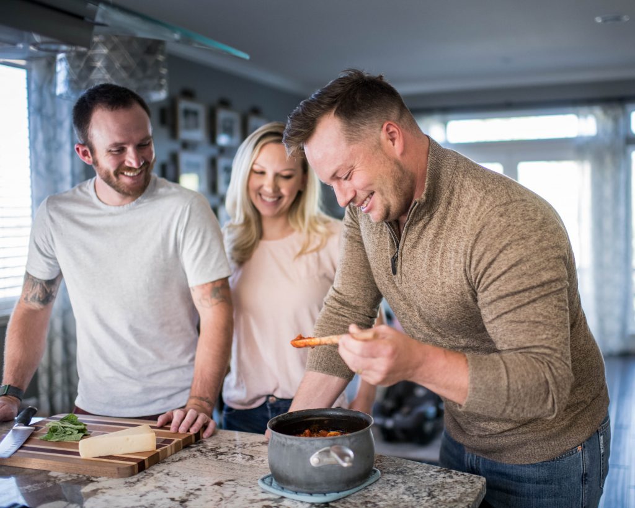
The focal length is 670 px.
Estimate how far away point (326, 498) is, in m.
1.226
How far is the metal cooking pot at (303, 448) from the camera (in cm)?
119.7
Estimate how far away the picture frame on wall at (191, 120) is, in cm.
572.3
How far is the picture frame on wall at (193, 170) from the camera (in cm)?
579.7
